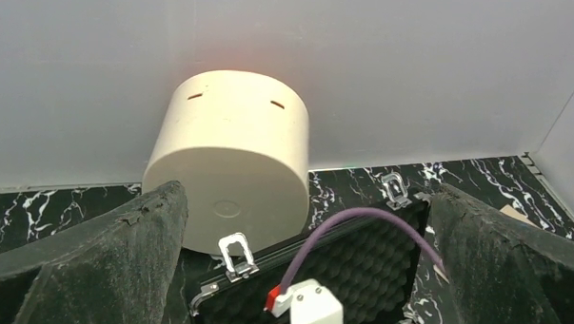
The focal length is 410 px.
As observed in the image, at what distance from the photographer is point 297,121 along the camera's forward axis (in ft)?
1.972

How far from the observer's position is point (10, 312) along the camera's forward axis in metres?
0.067

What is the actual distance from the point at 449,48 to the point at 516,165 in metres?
0.377

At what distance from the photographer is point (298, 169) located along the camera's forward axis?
538 millimetres

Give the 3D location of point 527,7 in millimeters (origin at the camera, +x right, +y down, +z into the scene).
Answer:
(420, -270, 673)

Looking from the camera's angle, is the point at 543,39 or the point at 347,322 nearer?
the point at 347,322

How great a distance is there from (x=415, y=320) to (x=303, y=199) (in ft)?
0.790

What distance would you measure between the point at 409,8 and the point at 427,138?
1.023ft

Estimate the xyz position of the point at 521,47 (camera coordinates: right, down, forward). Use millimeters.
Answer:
(441, -216, 733)

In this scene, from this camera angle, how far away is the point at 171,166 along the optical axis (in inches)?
20.52

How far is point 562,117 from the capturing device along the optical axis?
34.36 inches

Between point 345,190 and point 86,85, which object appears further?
point 345,190

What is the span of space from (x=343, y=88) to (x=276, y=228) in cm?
28.4

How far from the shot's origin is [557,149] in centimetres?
89.5

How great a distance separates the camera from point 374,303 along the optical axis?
0.558m

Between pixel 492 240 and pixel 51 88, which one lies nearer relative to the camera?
pixel 492 240

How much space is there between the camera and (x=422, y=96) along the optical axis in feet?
2.539

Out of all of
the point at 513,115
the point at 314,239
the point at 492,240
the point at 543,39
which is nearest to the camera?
the point at 492,240

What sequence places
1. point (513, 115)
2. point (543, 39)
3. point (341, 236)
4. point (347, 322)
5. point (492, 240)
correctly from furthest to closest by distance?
point (513, 115) → point (543, 39) → point (347, 322) → point (341, 236) → point (492, 240)

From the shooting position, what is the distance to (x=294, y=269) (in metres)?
0.359

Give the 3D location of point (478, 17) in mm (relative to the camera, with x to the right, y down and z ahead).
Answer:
(330, -249, 674)

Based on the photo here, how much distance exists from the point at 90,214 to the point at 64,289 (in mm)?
698
